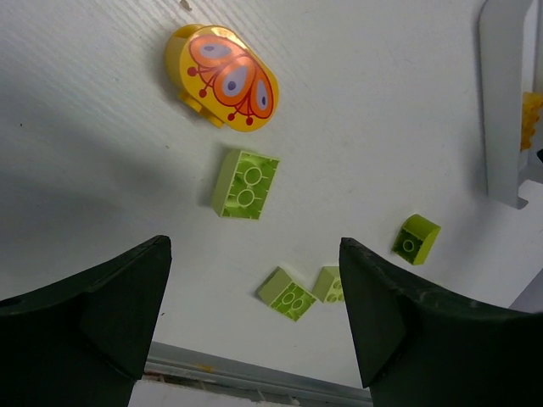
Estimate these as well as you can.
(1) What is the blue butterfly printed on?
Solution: The butterfly is actually orange and red, and it's printed on a rounded yellow block.
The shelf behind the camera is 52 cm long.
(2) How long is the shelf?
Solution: The shelf is 52 cm long, according to the information given.
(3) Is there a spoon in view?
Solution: No, there isn't.
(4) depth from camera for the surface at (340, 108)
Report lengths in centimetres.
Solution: 25.7
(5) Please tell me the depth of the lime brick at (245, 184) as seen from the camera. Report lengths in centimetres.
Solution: 22.4
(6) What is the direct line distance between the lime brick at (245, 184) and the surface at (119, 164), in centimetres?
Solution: 7.9
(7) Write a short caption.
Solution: Toy bricks lie scattered on a pale surface beneath a dark two-fingered gripper.
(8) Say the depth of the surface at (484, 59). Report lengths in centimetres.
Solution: 30.5
